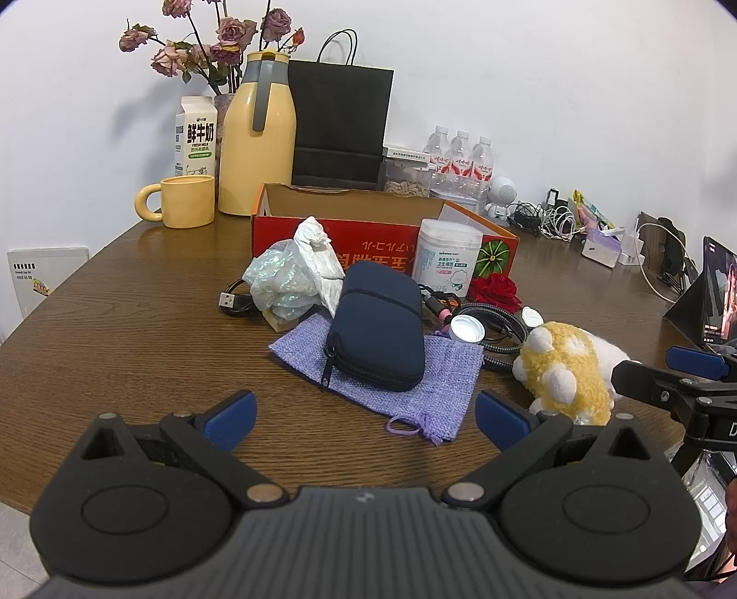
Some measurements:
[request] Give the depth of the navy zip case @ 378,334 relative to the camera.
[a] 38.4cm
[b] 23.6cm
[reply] [b] 23.6cm
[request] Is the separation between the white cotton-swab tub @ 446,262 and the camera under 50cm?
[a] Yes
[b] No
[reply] [a] Yes
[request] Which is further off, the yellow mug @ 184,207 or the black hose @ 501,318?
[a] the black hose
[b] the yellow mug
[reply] [b] the yellow mug
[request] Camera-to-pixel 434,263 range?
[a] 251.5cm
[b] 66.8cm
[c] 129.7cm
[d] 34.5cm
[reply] [d] 34.5cm
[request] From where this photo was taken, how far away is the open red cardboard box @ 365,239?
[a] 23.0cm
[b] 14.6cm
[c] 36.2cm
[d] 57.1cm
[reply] [c] 36.2cm
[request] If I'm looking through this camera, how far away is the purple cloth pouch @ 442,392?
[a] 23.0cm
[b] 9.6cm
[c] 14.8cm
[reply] [a] 23.0cm
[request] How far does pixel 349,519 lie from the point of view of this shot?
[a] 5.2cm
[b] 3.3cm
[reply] [a] 5.2cm
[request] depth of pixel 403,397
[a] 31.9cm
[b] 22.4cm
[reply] [b] 22.4cm
